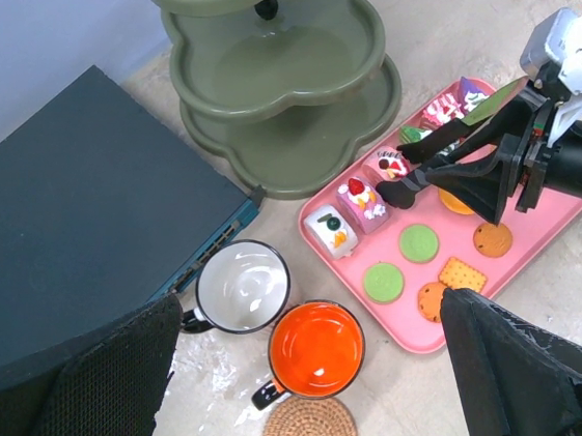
### how far away is the spot at pixel x=402, y=26 from the camera in this shot
Around 60.5 centimetres

### How far is the spot at pixel x=204, y=178 from me, looking through this camera?
Around 52.2 centimetres

### How far from the camera would you say the spot at pixel x=113, y=112 is?
Around 57.0 centimetres

### For this photo, is the spot at pixel x=136, y=267 or the spot at pixel x=3, y=423 closer to the camera?
The spot at pixel x=3, y=423

### Would the spot at pixel x=144, y=209 be more than 30 centimetres from the camera in this shot?
Yes

### What is the true 3D distance from the spot at pixel x=222, y=131 to the spot at pixel x=136, y=267?
Around 20.1 centimetres

### Give me the direct distance from the spot at pixel x=144, y=209 to the spot at pixel x=402, y=26.
Around 41.6 centimetres

